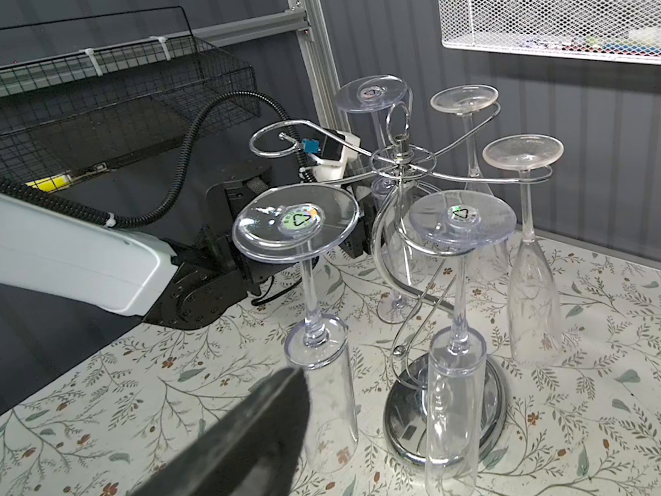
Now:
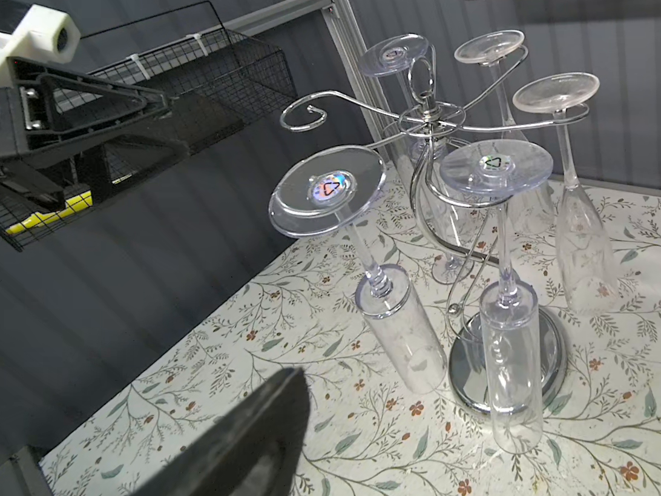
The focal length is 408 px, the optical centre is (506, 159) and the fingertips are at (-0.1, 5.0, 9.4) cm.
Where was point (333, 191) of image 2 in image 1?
[302, 223]
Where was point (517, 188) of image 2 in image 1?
[481, 242]
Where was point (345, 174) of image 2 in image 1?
[314, 207]
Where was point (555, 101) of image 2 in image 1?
[522, 160]
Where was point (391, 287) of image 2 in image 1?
[326, 337]
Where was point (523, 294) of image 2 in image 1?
[473, 342]
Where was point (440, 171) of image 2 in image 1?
[410, 216]
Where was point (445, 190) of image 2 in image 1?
[413, 235]
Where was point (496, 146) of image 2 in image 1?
[463, 198]
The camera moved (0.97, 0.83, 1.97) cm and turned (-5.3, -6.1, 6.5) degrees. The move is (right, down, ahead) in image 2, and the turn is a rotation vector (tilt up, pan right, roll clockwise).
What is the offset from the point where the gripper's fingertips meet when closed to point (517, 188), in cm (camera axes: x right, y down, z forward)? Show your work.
Same point in image 1: (481, 242)
Lens distortion: small, but non-square pixels can throw off triangulation
Depth by eye ≈ 23.6 cm
Right of the camera ≈ 0.7 cm
Down from the camera ≈ 1.5 cm
From the fingertips = (right, down, depth) - fingertips = (0.7, 1.5, 23.6) - (-0.1, 5.0, 9.4) = (0.8, -3.5, 14.2) cm
Between the fingers? no
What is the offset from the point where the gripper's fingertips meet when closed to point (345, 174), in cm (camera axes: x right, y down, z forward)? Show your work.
Same point in image 1: (314, 207)
Lens distortion: small
Without the rotation = (314, 207) rotated by (5.3, 6.1, -6.5) degrees = (370, 186)
Disparity in x = 370 - 345 = 25 px
Pixels from centre = 370 - 506 = -136 px
Depth = (focal length × move right - pixels from centre × move ahead) / disparity = (408 × 0.97 - (-136) × 1.97) / 25 = (395.76 - (-267.92)) / 25 = 663.68 / 25 = 26.5 cm
Right of the camera = (x - centre x) × depth / focal length = (345 - 506) × 26.5 / 408 = -10.5 cm
Down from the camera = (y - centre y) × depth / focal length = (174 - 159) × 26.5 / 408 = 1.0 cm
From the fingertips = (right, down, depth) - fingertips = (-10.5, 1.0, 26.5) - (-0.1, 5.0, 9.4) = (-10.4, -4.0, 17.1) cm
Between the fingers? no
